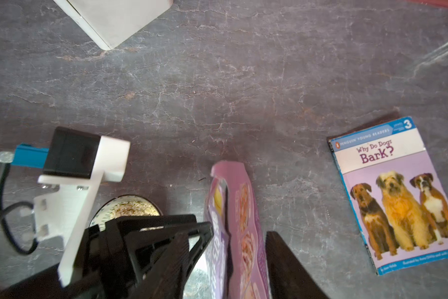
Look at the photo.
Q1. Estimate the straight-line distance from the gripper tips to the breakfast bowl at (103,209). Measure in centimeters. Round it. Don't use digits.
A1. twenty-four centimetres

